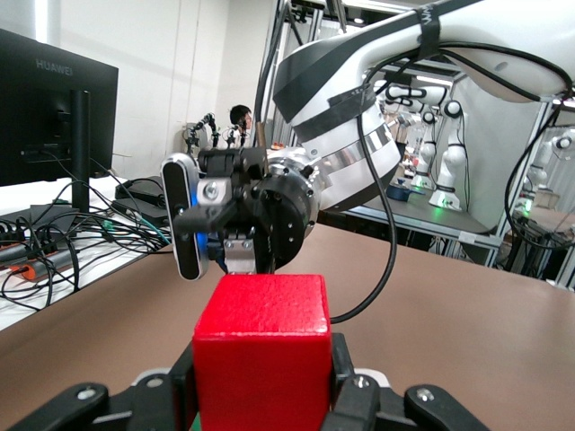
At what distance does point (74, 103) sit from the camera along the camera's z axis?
2.765ft

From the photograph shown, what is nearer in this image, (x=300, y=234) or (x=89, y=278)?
(x=300, y=234)

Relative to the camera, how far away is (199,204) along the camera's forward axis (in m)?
0.267

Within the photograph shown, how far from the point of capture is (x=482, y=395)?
54.7 cm

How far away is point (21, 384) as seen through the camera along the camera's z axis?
1.339ft

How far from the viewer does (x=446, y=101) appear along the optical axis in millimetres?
2534

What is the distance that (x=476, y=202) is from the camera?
234.1cm

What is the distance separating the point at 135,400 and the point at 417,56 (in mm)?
395

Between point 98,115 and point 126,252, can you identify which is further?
point 98,115

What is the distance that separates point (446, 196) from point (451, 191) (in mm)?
56

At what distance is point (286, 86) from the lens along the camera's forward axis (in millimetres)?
375

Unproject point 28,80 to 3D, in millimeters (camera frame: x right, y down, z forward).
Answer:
(-580, -308, 764)

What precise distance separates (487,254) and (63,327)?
2.033 metres

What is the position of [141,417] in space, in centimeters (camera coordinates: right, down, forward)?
(-3.9, 5.3, 9.1)

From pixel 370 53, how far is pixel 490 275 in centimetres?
105.0

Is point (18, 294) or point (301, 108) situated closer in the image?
point (301, 108)

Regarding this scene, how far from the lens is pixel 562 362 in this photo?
696 mm

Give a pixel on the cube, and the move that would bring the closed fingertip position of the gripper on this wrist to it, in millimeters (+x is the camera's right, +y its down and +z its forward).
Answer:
[262,359], offset (1, -14, -45)
